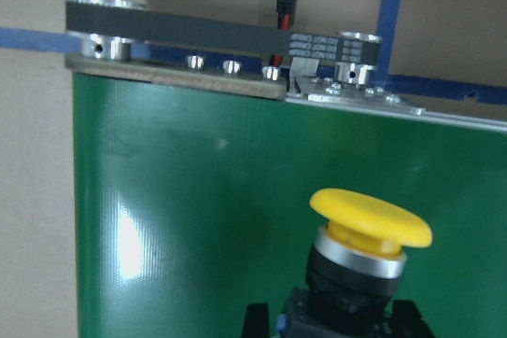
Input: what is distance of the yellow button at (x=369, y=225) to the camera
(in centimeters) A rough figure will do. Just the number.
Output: 14
